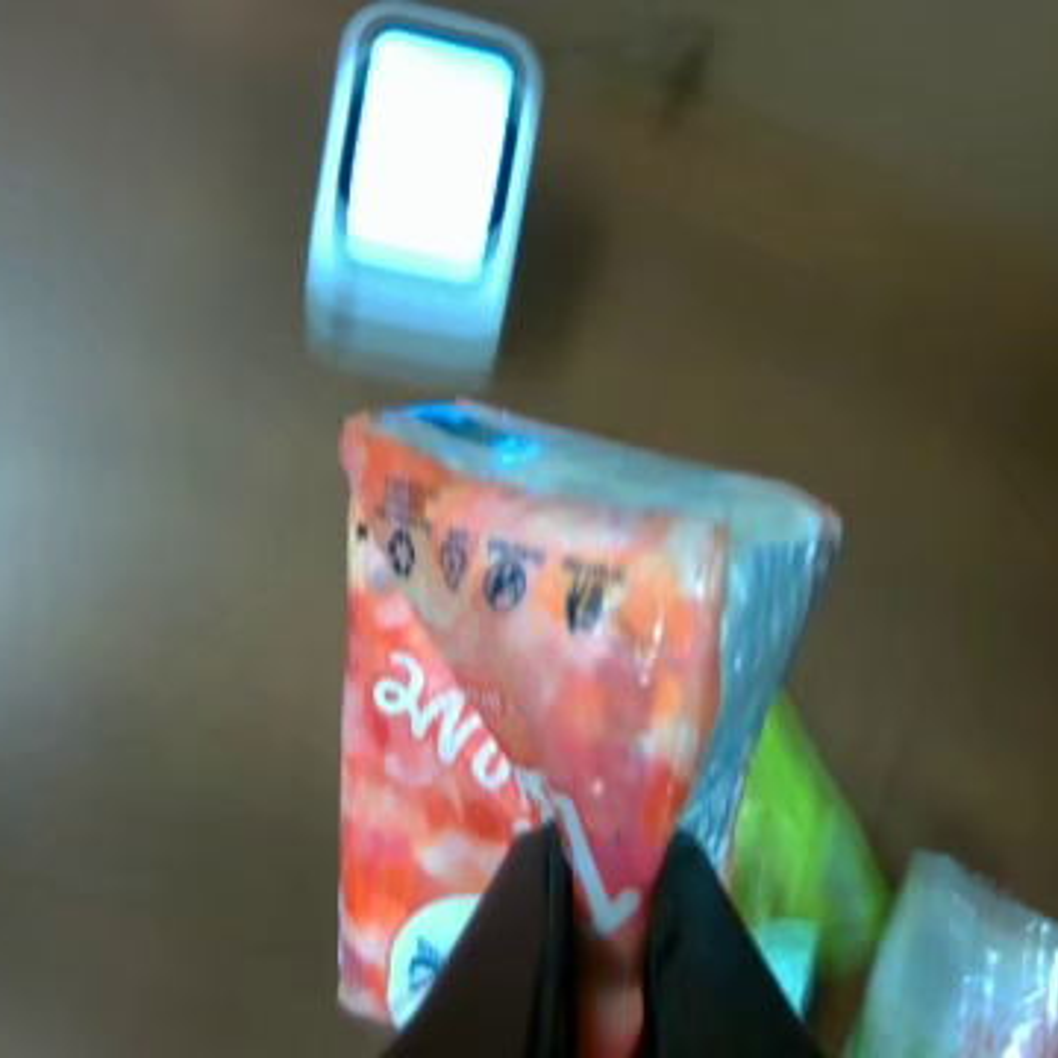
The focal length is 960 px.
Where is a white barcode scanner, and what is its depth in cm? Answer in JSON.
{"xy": [433, 116], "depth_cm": 41.2}
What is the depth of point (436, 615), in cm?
9.4
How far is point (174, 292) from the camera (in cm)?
45.1
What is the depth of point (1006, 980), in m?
0.398
